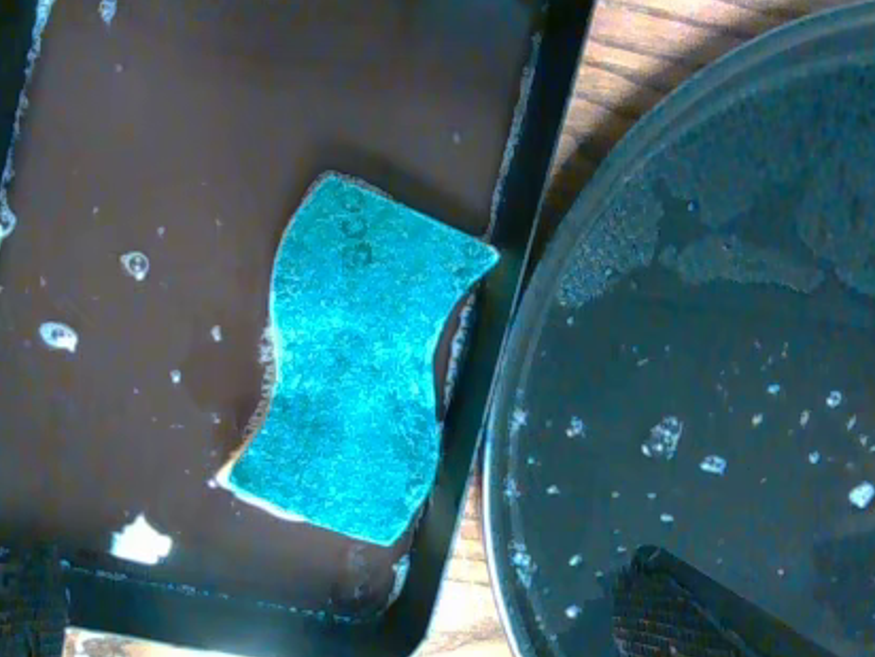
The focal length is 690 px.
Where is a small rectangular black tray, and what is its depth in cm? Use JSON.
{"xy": [264, 69], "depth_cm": 24.7}
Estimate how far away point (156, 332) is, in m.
0.253
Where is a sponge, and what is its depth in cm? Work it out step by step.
Pixel: (376, 268)
Endpoints: (310, 521), (401, 204)
Span in pixels = sqrt((401 - 310)^2 + (521 - 204)^2) = 330 px
Real span: about 11.5 cm
Distance from the camera = focal length * real span / span in pixels = 690 * 11.5 / 330 = 24.0 cm
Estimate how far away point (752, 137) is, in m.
0.264
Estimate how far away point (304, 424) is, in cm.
24.1
